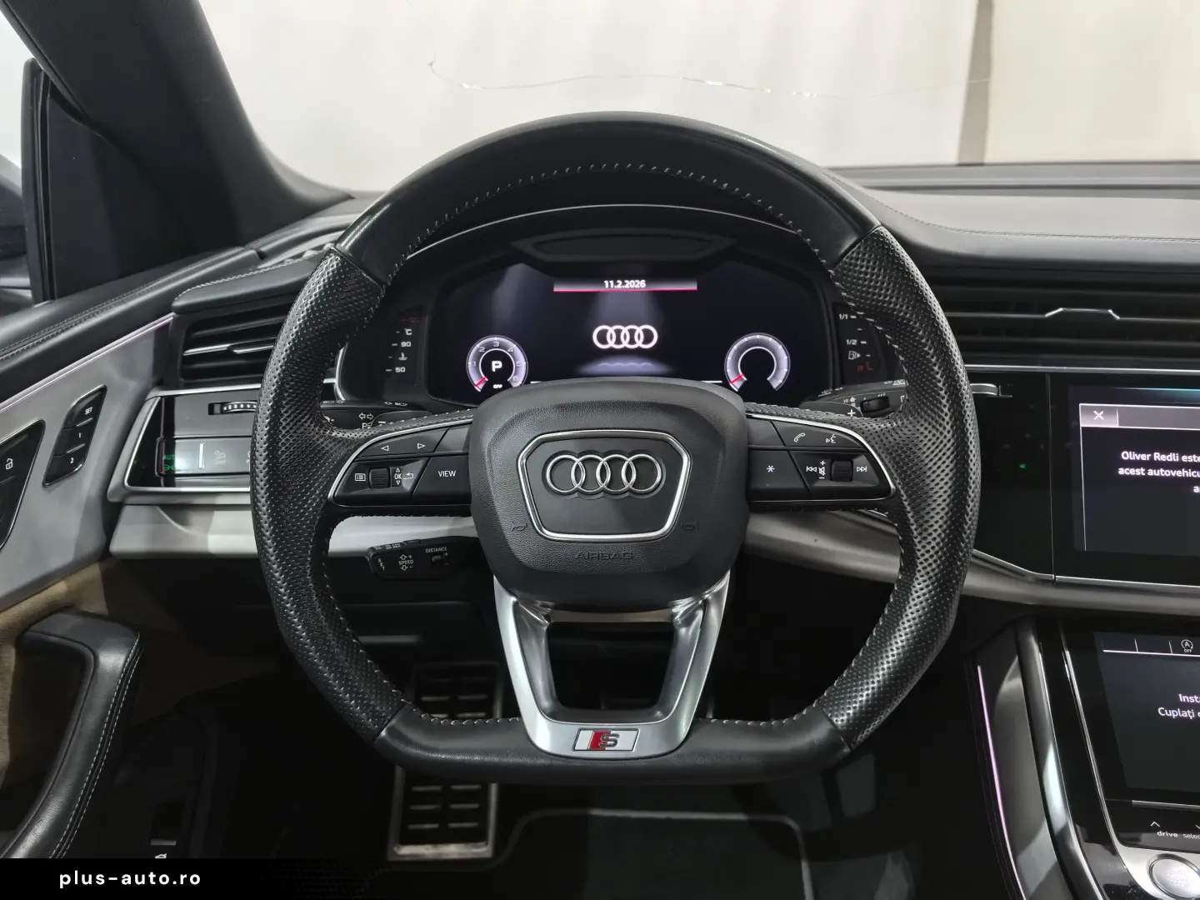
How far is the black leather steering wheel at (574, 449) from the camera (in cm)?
49.2
